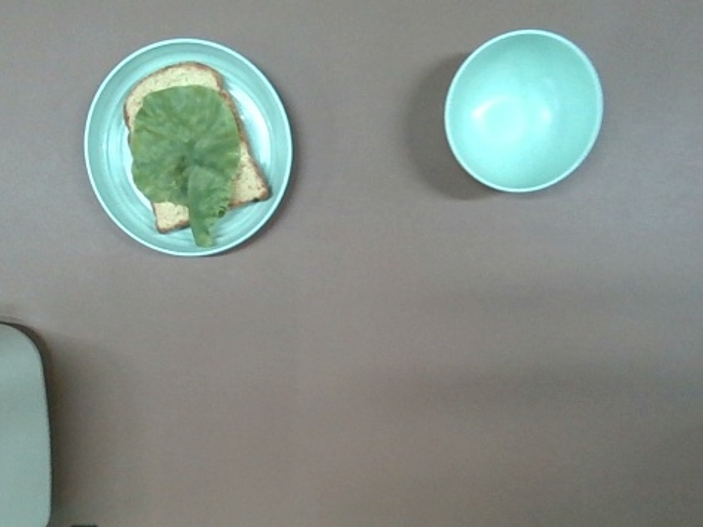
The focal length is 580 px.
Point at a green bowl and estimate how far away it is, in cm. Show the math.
Position in the image: (525, 97)
Endpoints: (523, 30), (523, 192)
Size in pixels = 192 - 30 = 162 px
Physical size ≈ 13.5 cm
Distance = focal length · physical size / size in pixels = 580 · 13.5 / 162 = 48.3 cm
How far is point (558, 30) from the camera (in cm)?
53.4
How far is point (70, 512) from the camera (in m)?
0.651
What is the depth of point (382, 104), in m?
0.551
